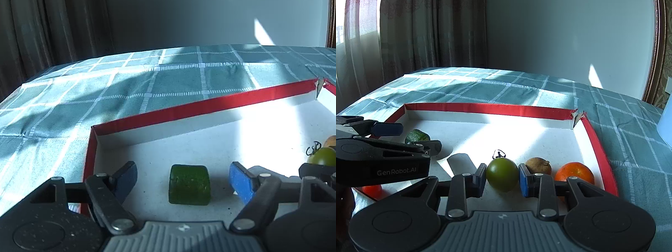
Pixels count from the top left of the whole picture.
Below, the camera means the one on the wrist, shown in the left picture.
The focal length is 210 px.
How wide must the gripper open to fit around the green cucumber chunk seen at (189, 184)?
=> 3.0 centimetres.
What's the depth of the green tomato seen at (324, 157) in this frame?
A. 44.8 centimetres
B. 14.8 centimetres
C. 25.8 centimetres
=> B. 14.8 centimetres
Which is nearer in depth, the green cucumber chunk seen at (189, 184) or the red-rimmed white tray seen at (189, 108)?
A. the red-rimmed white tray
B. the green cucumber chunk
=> B. the green cucumber chunk
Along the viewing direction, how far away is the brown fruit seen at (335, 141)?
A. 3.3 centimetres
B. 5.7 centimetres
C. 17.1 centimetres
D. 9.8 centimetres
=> C. 17.1 centimetres
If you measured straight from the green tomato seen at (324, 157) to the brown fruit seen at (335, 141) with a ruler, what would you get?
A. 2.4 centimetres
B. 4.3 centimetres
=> B. 4.3 centimetres
